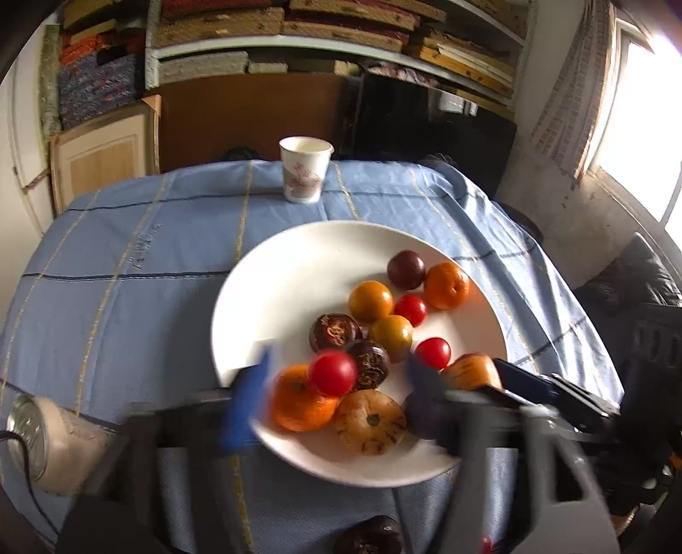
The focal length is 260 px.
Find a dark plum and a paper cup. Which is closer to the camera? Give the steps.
Dark plum: pixel (406, 270), depth ≈ 24.8 cm
Paper cup: pixel (304, 174), depth ≈ 33.2 cm
Depths: 24.8 < 33.2
Closer to the camera: dark plum
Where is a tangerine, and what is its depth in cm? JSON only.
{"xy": [446, 284], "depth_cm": 23.2}
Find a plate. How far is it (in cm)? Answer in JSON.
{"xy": [264, 299], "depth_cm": 22.5}
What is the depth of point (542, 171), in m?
1.046
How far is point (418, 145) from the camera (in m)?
1.079
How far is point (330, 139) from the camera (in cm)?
106.6
